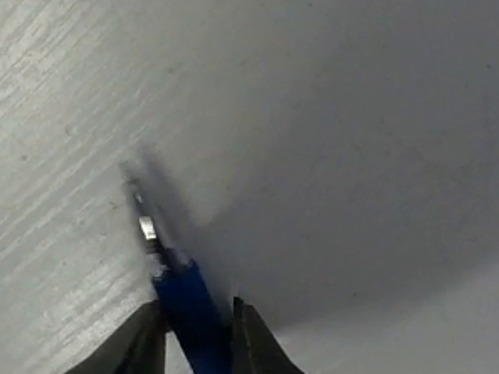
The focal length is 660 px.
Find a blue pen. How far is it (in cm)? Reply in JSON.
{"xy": [190, 309], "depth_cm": 14.5}
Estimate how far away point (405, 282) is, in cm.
14.3
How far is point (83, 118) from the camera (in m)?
0.131
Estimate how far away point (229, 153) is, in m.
0.133
